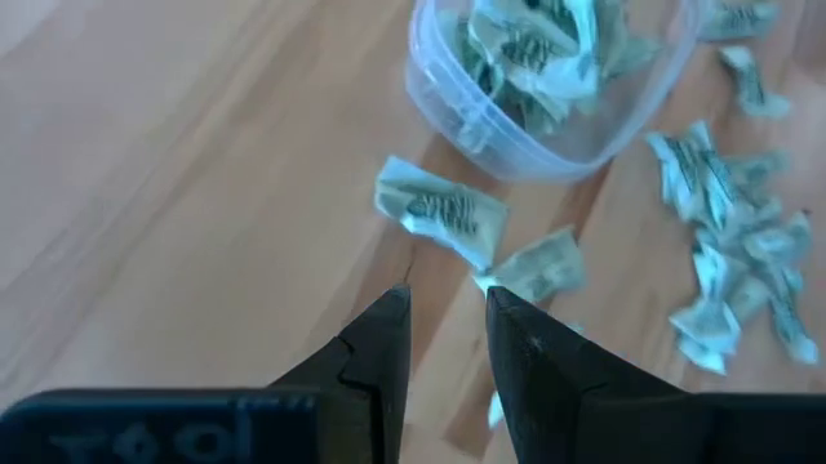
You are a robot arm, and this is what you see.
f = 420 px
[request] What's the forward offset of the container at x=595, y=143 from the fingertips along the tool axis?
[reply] roughly 4.7 inches
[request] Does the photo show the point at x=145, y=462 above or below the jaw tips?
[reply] below
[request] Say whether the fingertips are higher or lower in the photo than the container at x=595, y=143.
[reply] lower
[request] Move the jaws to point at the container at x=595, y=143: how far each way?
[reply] right by 3.2 inches and up by 1.1 inches
